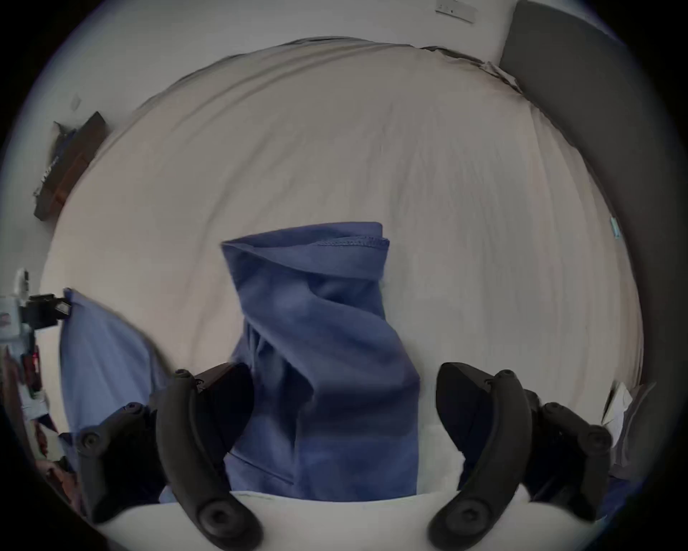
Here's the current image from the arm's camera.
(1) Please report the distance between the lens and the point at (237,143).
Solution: about 16.9 centimetres
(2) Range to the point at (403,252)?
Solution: about 12.5 centimetres
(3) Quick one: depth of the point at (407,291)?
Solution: about 11.7 centimetres
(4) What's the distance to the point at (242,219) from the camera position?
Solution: about 13.5 centimetres
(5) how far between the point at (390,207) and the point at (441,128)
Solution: about 14.7 centimetres
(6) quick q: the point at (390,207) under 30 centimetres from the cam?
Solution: yep
